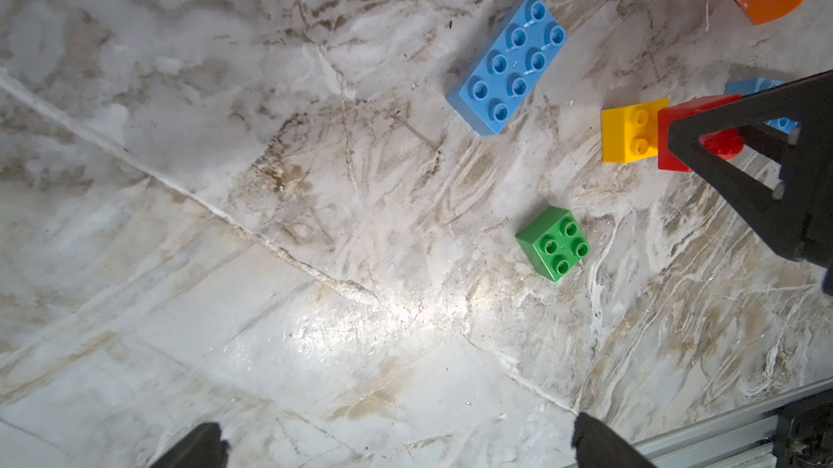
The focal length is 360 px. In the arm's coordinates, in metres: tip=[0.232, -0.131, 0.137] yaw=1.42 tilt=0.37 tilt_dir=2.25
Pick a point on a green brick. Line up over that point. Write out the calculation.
Green brick: pixel (554, 244)
Spot straight below the gripper: (345, 282)
Gap right in the picture: about 0.127 m
Gap up in the picture: about 0.019 m
Picture right, in the arm's axes = (cos(yaw), sin(yaw)) = (cos(1.42), sin(1.42)) = (0.150, 0.989)
Picture up, in the arm's axes = (-sin(yaw), cos(yaw)) = (-0.989, 0.150)
Move = gap right * picture right + gap up * picture up = 0.127 * (0.150, 0.989) + 0.019 * (-0.989, 0.150) = (0.000, 0.128) m
Goal = tip + move = (0.232, -0.131) + (0.000, 0.128) = (0.232, -0.003) m
Length of the move = sqrt(0.000^2 + 0.128^2) = 0.128 m
Already lined up (within 0.02 m)? 0.128 >= 0.02, so no
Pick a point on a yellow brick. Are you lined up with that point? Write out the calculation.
Yellow brick: pixel (628, 123)
Spot straight below the gripper: (345, 282)
Gap right in the picture: about 0.171 m
Gap up in the picture: about 0.088 m
Picture right, in the arm's axes = (cos(yaw), sin(yaw)) = (cos(1.42), sin(1.42)) = (0.150, 0.989)
Picture up, in the arm's axes = (-sin(yaw), cos(yaw)) = (-0.989, 0.150)
Move = gap right * picture right + gap up * picture up = 0.171 * (0.150, 0.989) + 0.088 * (-0.989, 0.150) = (-0.061, 0.182) m
Goal = tip + move = (0.232, -0.131) + (-0.061, 0.182) = (0.171, 0.051) m
Length of the move = sqrt((-0.061)^2 + 0.182^2) = 0.192 m
Lined up (within 0.02 m)? 0.192 >= 0.02, so no
